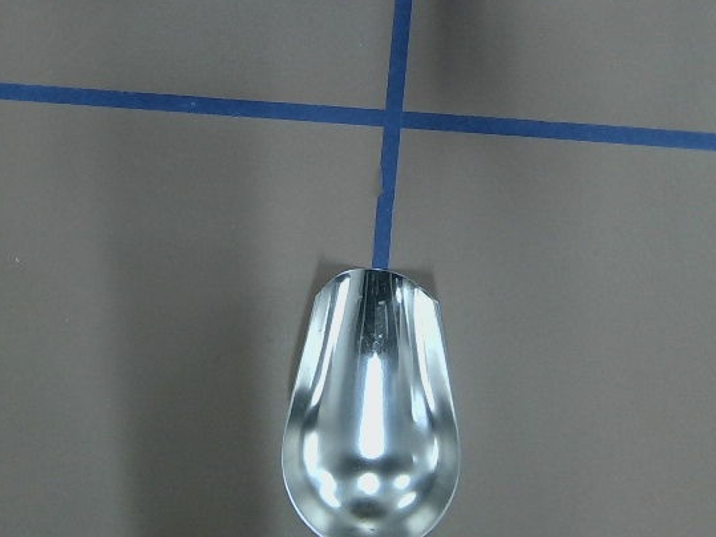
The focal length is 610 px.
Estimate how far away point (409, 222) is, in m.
0.36
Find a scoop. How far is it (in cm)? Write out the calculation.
Location: (371, 456)
Edge pixels: (291, 402), (452, 402)
Size in pixels = 452 - 291 = 161 px
Physical size ~ 9.1 cm
Depth = focal length * physical size / size in pixels = 610 * 9.1 / 161 = 34.5 cm
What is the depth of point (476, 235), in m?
0.36
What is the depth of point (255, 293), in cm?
37.1
